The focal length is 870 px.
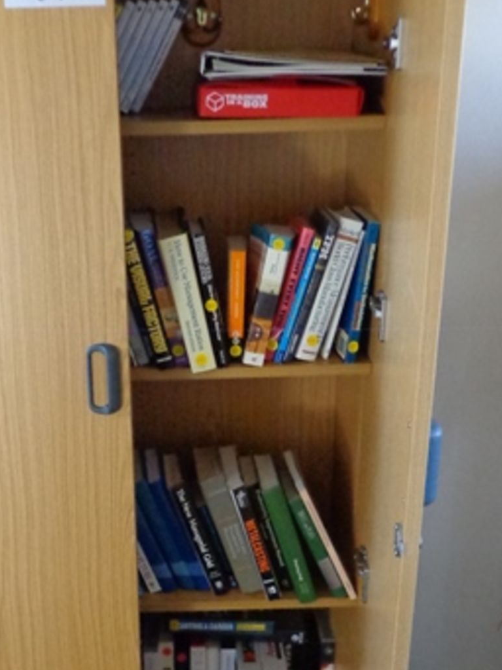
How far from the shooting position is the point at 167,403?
1845 mm

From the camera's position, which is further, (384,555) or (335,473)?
(335,473)

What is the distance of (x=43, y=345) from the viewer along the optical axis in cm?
140

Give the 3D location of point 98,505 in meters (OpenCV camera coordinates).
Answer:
(-0.27, 0.30, 1.48)

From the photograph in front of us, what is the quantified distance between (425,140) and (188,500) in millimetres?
838

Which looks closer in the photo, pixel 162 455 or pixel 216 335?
pixel 216 335

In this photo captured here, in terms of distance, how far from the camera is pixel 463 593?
2.11m

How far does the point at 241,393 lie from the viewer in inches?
72.9

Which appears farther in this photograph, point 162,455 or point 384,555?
point 162,455

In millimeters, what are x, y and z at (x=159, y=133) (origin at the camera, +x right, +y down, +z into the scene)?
(-151, -326, 1438)

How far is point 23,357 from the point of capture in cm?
140

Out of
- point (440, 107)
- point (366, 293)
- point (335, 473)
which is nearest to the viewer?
point (440, 107)

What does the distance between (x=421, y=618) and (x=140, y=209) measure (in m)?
1.20

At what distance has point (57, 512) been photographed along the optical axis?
1.48 metres

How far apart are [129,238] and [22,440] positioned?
386 mm

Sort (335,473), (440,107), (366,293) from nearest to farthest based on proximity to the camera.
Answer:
(440,107)
(366,293)
(335,473)

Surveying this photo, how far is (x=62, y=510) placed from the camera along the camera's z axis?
148 centimetres

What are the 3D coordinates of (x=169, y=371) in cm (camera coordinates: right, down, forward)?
(-15, 6, 154)

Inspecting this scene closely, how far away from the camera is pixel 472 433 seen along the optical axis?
1.99m

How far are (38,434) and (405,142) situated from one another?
740mm

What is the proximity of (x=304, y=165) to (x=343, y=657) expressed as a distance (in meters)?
1.04

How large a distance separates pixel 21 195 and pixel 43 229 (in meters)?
0.06

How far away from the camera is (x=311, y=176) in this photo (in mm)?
1748
